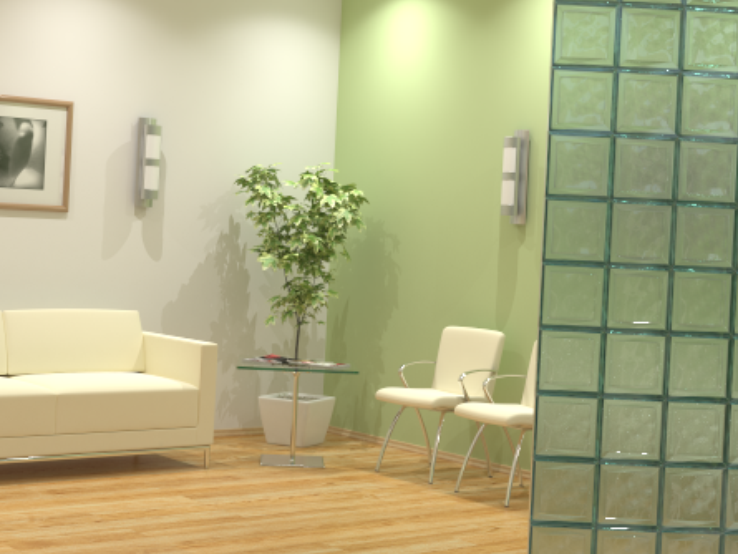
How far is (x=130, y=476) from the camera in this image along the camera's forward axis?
837cm

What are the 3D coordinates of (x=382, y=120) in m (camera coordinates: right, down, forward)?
(0.09, -1.09, 10.14)

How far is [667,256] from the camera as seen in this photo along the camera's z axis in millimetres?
4502

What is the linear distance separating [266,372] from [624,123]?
6107 mm

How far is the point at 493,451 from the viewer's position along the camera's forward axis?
9.23 m

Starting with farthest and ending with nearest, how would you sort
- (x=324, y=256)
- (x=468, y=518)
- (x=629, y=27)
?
(x=324, y=256)
(x=468, y=518)
(x=629, y=27)

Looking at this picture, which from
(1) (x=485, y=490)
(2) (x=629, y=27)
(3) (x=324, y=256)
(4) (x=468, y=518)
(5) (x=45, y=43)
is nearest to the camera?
(2) (x=629, y=27)

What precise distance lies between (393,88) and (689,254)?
18.8 feet

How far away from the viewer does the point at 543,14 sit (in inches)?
352

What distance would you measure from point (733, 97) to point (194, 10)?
5.85m

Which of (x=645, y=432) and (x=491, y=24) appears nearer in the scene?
(x=645, y=432)

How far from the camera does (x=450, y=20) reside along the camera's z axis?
9.61 meters

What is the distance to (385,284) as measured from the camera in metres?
10.1

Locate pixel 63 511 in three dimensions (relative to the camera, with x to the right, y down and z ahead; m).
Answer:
(-1.51, 1.16, 7.32)

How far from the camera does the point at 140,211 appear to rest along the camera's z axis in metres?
9.59

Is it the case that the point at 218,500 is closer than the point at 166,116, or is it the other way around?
the point at 218,500

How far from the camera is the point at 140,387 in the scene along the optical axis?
8.48 metres

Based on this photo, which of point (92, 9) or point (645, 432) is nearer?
point (645, 432)

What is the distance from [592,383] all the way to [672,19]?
45.0 inches

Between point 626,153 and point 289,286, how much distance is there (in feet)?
19.9

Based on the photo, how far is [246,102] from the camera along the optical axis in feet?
33.0

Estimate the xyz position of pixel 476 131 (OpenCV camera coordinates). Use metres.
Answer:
(0.69, -0.93, 9.39)

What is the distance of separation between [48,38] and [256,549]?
3.93 metres
